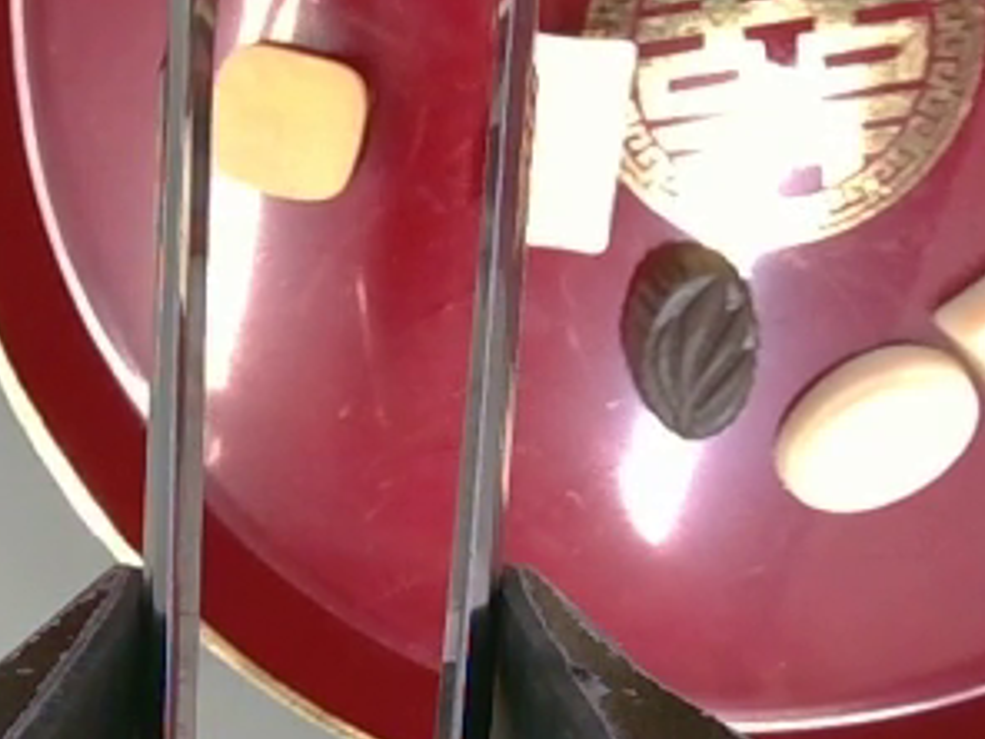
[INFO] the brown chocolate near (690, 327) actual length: 37 mm
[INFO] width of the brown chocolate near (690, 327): 24 mm
